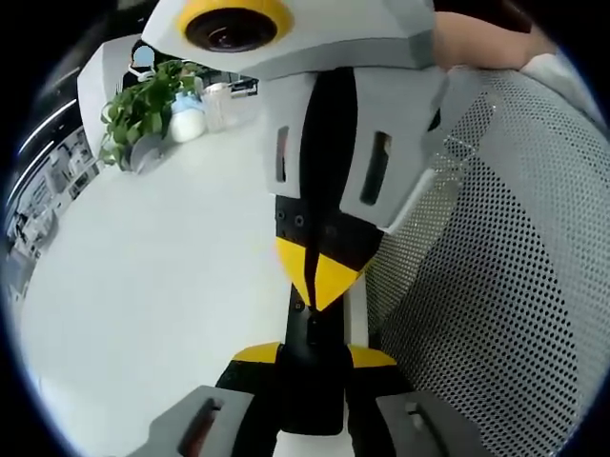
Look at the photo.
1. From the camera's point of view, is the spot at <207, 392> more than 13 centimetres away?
No
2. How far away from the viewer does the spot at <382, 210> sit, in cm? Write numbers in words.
Seven centimetres
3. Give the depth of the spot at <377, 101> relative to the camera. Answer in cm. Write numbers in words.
Five centimetres
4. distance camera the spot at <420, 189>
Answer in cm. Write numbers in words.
Six centimetres
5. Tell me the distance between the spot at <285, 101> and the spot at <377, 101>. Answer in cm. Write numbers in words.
Four centimetres
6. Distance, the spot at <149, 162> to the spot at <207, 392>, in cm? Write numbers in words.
Fifty-nine centimetres
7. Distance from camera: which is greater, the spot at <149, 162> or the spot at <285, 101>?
The spot at <149, 162>
